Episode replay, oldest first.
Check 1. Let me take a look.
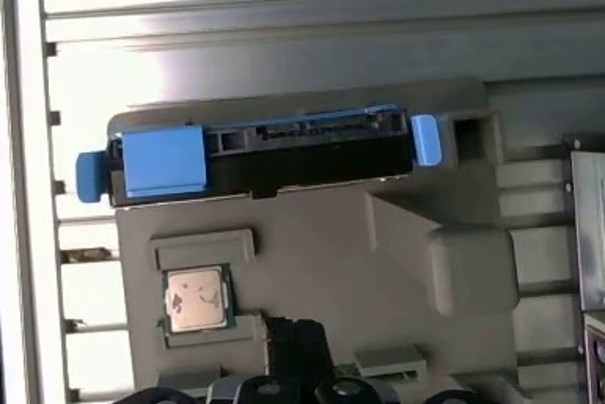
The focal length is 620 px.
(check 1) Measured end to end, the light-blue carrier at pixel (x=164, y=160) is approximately 11.3 centimetres.
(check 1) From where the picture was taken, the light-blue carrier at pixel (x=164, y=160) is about 19.8 centimetres away.
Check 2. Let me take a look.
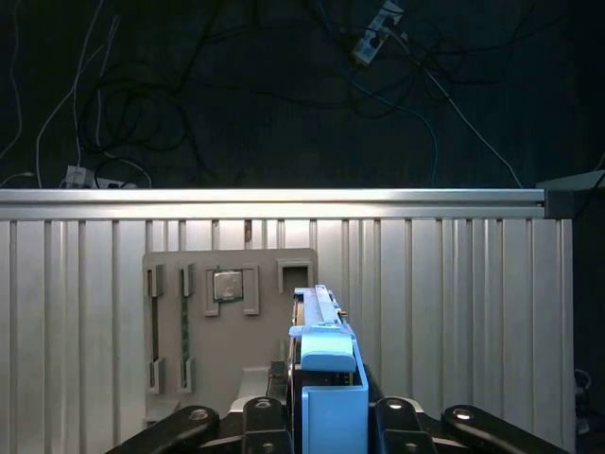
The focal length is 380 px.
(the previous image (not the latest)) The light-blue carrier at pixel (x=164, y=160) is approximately 2.3 centimetres in width.
